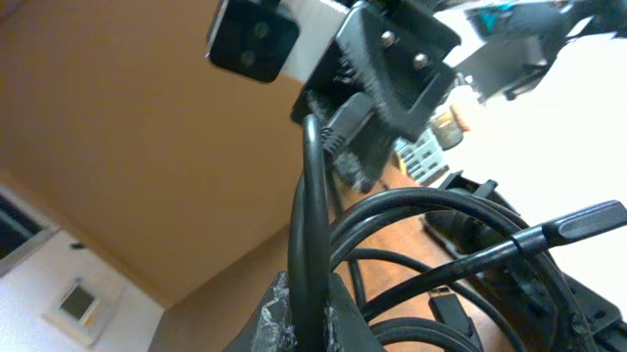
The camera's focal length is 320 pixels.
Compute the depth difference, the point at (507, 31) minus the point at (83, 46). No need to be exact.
Around 46in, I think.
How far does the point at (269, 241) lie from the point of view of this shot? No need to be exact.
36in from the camera.
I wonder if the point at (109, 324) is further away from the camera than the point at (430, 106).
yes
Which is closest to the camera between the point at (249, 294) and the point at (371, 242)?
The point at (371, 242), I think.
